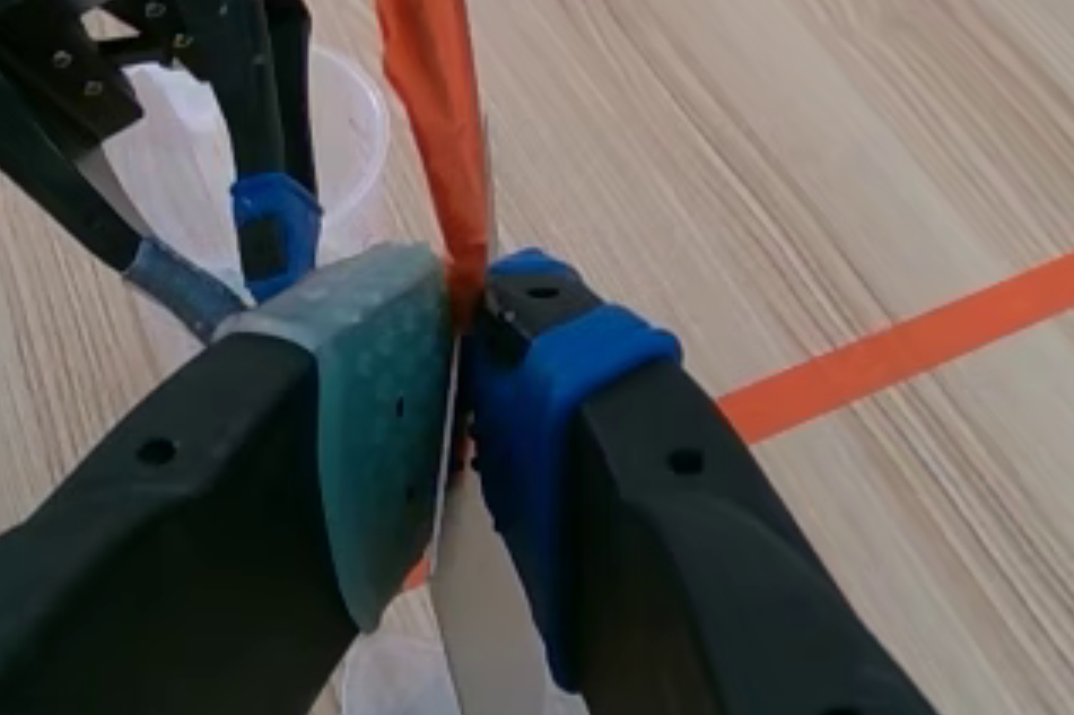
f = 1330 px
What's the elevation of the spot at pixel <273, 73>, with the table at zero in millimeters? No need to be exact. 187
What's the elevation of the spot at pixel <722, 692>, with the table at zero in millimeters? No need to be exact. 305
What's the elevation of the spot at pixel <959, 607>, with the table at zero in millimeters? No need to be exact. 0
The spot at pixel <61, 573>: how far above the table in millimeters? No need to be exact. 303
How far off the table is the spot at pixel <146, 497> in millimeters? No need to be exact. 298
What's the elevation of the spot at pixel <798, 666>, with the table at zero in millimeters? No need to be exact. 305
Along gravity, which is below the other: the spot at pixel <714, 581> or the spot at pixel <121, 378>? spot at pixel <121, 378>
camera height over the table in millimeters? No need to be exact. 373
